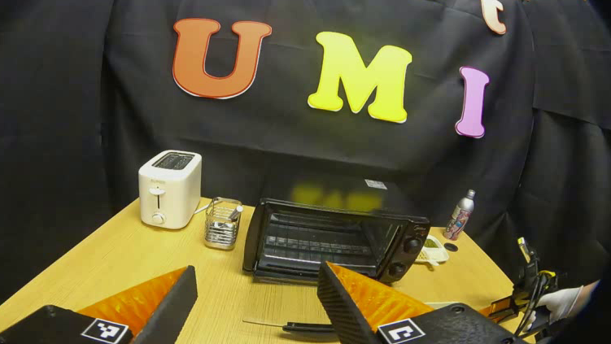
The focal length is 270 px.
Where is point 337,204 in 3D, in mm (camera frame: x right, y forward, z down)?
(54, 431, 62)

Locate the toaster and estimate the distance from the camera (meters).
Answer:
(169, 189), 0.492 meters

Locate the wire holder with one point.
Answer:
[223, 224]

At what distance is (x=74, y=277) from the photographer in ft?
0.944

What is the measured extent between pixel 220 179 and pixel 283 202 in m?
0.423

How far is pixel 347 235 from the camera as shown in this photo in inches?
23.52

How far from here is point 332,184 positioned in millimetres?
529

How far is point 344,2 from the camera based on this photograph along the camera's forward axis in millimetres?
677

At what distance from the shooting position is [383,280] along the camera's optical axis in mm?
469

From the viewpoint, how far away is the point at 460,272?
54.1 centimetres

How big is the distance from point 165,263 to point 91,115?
0.558 meters

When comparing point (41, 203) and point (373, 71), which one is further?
point (373, 71)

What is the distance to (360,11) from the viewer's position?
2.274 feet

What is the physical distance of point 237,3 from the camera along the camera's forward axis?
0.630 metres

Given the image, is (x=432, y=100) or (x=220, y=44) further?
(x=432, y=100)

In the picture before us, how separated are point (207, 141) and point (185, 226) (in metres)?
0.304

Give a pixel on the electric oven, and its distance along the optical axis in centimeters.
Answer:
(333, 241), 56.4 centimeters

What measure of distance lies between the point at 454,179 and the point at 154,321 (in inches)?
40.16

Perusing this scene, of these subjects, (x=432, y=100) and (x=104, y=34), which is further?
(x=432, y=100)

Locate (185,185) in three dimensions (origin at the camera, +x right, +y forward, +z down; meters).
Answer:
(-0.255, 0.512, 0.036)
